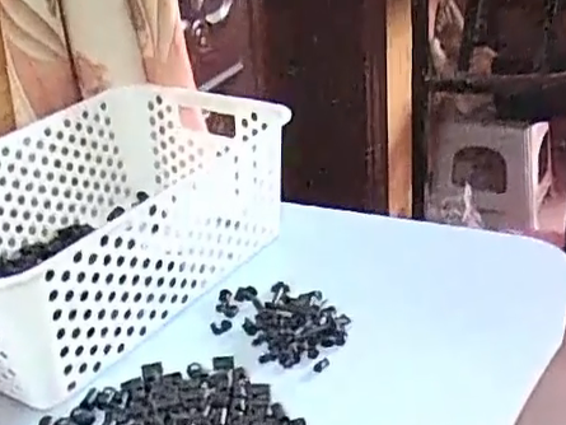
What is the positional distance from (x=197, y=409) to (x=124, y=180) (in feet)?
1.01

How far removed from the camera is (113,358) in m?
0.53

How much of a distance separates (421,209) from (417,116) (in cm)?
28.1

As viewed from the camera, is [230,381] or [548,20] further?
[548,20]

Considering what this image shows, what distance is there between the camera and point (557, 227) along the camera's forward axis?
195.9cm

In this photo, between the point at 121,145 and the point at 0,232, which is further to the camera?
the point at 121,145

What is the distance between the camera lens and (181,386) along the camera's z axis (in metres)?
0.51

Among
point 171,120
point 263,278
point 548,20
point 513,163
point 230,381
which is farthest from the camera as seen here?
point 513,163

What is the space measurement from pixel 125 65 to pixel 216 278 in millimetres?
237

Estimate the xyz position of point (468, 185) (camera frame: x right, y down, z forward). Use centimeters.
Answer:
(43.9, -6.5, 182.2)

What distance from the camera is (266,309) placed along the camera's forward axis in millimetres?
573

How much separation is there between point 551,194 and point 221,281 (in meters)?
1.50

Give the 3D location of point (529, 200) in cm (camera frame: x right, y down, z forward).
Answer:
(61.5, -3.0, 192.1)

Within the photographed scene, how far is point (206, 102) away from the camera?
675 mm

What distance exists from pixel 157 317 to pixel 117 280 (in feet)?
0.20

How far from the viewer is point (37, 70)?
679mm

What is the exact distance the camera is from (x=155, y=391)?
50.3 cm

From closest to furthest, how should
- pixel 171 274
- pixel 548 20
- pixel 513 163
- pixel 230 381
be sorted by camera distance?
pixel 230 381
pixel 171 274
pixel 548 20
pixel 513 163

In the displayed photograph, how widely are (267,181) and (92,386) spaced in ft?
0.68

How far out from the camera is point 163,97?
0.70m

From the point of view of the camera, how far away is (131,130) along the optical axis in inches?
28.33

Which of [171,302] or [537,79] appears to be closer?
[171,302]

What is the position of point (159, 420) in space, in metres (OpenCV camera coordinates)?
(-0.077, 0.129, 0.477)
